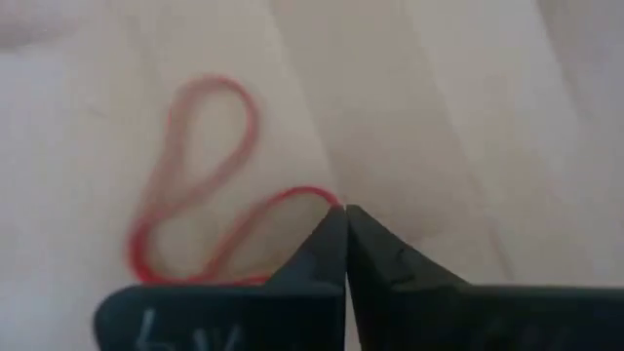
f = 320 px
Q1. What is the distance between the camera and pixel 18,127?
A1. The camera is 4.2 in from pixel 18,127.

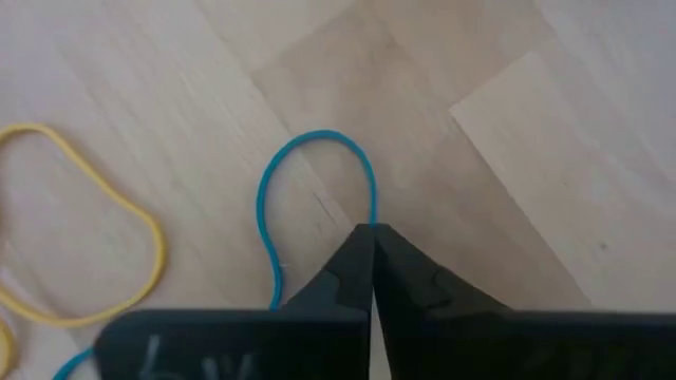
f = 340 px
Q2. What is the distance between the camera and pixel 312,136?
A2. The camera is 4.1 in from pixel 312,136.

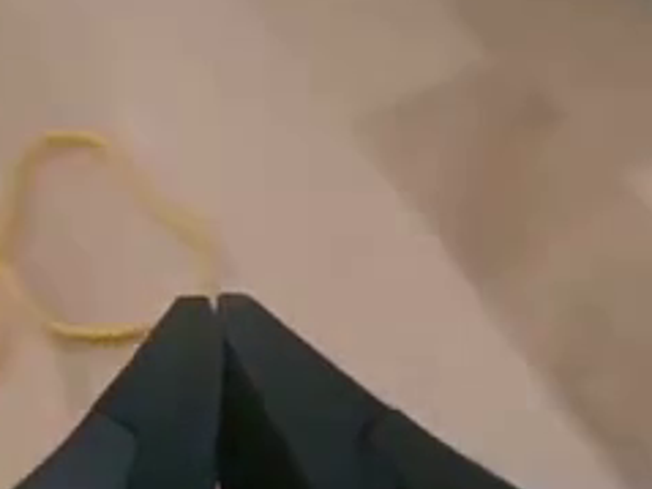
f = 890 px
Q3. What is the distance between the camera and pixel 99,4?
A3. The camera is 10.8 in from pixel 99,4.

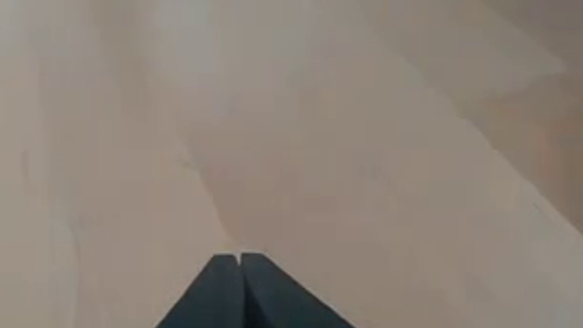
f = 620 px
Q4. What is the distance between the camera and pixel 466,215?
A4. The camera is 7.8 in from pixel 466,215.

